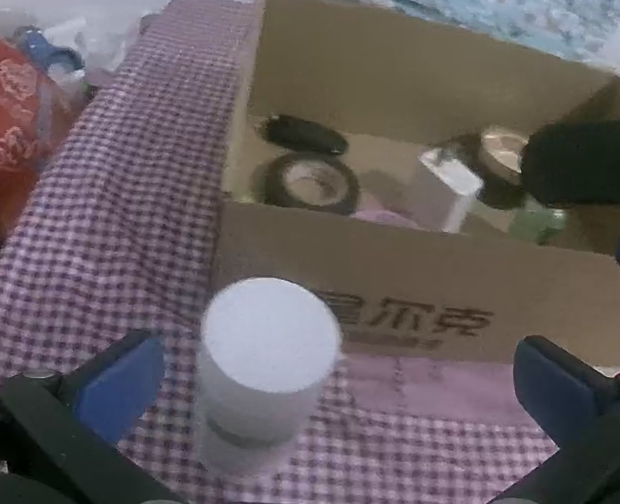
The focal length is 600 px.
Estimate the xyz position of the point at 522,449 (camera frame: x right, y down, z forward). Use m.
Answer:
(0.121, 0.116, 0.322)

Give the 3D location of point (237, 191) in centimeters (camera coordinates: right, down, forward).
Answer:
(-4.9, -4.1, 40.8)

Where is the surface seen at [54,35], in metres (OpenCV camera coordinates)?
(-0.481, -0.392, 1.000)

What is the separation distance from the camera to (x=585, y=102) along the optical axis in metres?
0.452

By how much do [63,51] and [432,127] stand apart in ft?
2.605

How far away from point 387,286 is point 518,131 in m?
0.255

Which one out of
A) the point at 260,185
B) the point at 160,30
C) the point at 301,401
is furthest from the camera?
the point at 160,30

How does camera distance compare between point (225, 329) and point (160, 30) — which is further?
point (160, 30)

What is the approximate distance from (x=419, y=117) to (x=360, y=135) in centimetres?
4.9

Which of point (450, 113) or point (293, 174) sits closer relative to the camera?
point (293, 174)

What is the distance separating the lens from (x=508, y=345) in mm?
341

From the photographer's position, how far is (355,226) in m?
0.260

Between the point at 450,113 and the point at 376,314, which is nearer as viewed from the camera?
the point at 376,314

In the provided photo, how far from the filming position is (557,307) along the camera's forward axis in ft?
1.020

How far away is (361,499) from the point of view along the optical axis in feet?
0.940

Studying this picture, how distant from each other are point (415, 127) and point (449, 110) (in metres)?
0.031

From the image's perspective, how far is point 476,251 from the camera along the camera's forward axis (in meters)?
0.272

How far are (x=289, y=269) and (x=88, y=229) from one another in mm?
152

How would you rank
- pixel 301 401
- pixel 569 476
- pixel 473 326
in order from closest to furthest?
pixel 569 476 → pixel 301 401 → pixel 473 326

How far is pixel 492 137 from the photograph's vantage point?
446 millimetres

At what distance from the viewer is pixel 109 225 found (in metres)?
0.365

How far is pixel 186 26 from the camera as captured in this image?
540 millimetres

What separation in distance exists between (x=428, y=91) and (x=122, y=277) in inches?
10.56
